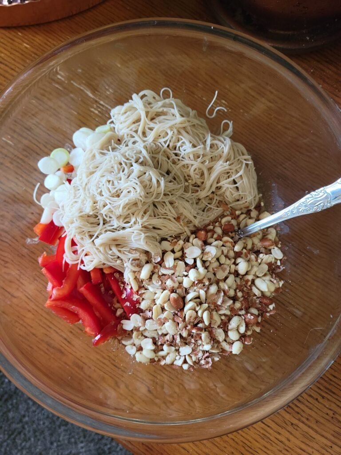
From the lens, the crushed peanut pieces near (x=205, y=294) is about 50.6cm away.
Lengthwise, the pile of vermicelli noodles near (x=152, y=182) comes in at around 16.9cm.
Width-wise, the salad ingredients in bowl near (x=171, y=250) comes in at 18.7cm.
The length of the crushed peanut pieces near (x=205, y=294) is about 15.4cm.
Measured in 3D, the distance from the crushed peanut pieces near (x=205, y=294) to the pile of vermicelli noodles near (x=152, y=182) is 10.0cm.
